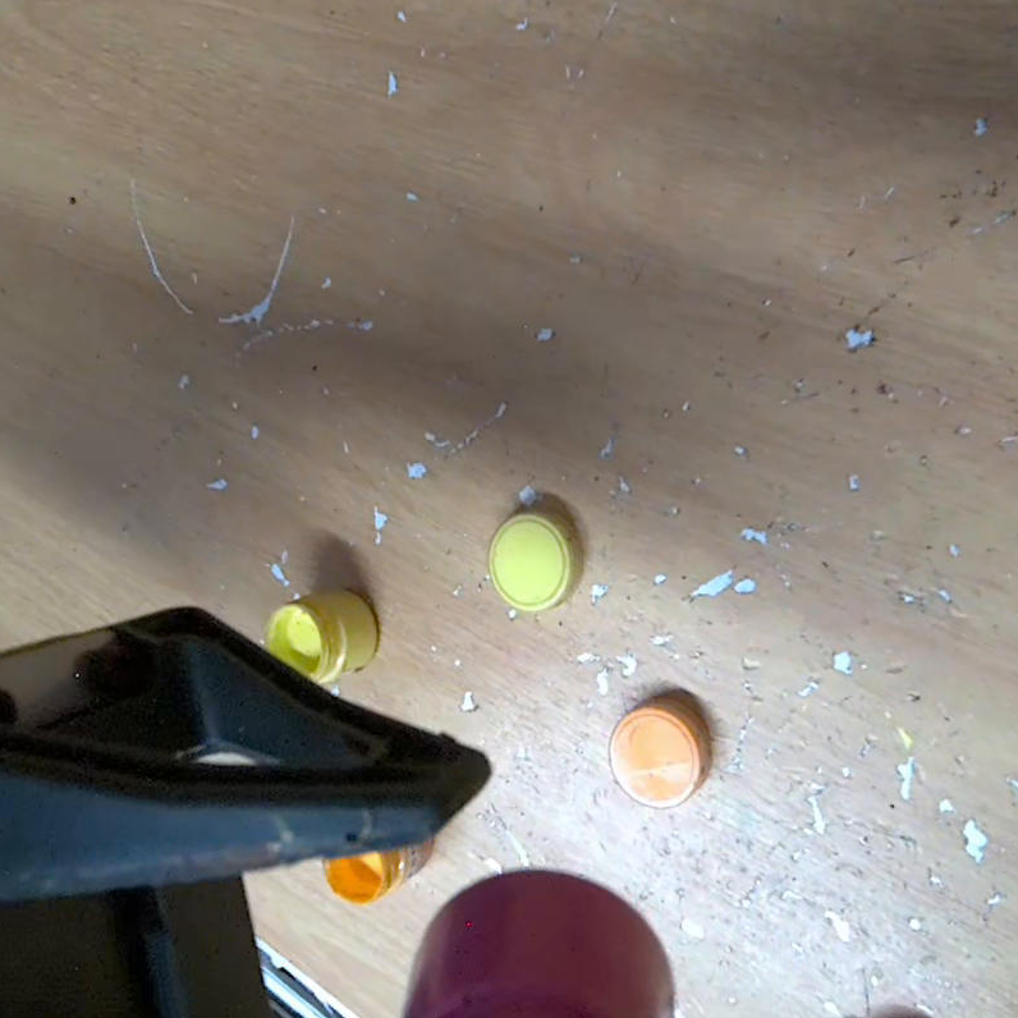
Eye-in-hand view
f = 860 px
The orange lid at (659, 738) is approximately 0.032 metres in width.
